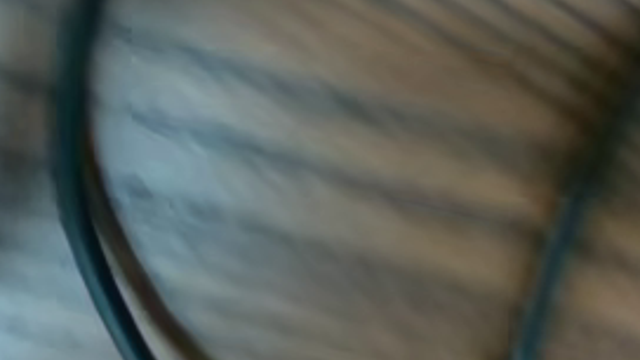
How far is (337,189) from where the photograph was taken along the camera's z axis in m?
0.10

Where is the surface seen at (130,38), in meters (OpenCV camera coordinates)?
(-0.023, -0.017, 0.089)

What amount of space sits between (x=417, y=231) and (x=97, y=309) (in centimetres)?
4.8

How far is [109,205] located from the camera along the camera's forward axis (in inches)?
3.99

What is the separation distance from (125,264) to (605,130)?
2.61 inches

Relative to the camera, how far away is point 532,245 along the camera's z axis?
0.367 feet

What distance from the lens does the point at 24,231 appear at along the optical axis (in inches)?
4.03

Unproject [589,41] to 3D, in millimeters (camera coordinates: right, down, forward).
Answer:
(31, -17, 96)

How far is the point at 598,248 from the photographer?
0.11m

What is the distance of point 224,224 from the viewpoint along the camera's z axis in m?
0.10

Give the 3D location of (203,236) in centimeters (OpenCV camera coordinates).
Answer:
(-1.6, 0.8, 10.5)

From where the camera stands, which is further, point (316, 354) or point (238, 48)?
point (316, 354)

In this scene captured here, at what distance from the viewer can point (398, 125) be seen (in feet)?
0.33

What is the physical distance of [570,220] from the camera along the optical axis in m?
0.11

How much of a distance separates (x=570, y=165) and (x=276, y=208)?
0.04m

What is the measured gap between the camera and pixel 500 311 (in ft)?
0.39

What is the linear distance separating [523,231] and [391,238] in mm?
18

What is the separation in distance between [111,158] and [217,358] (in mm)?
39

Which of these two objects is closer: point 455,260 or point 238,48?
point 238,48

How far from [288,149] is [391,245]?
0.02 metres
